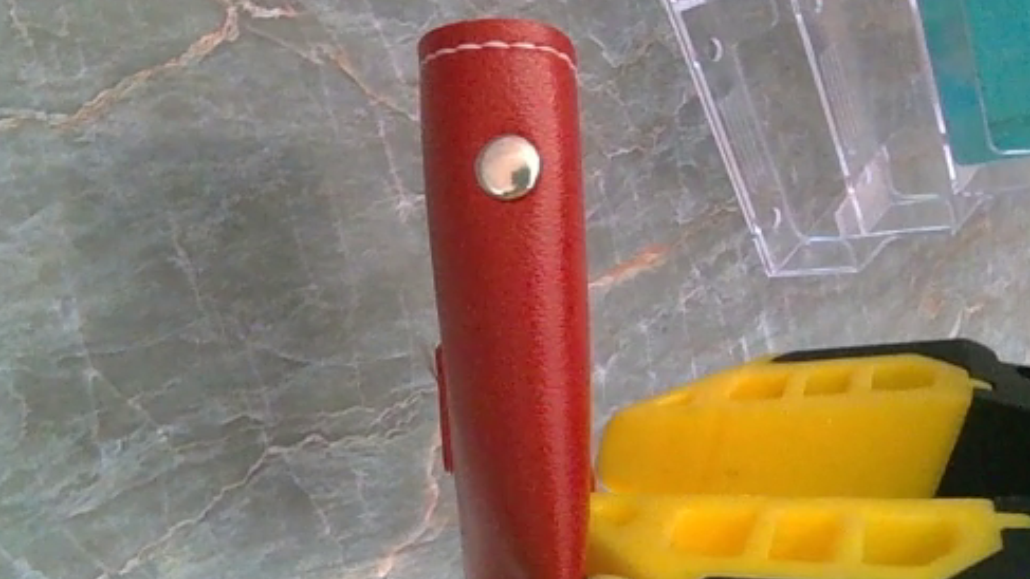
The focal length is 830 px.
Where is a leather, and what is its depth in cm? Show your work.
Pixel: (495, 79)
Endpoints: (438, 348), (587, 340)
Size in pixels = sqrt((587 - 438)^2 + (348 - 340)^2) = 149 px
Real size ≈ 1.6 cm
Depth = focal length * real size / size in pixels = 830 * 1.6 / 149 = 8.9 cm
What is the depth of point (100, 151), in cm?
14.9
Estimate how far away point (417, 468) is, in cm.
20.1
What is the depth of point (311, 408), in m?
0.181
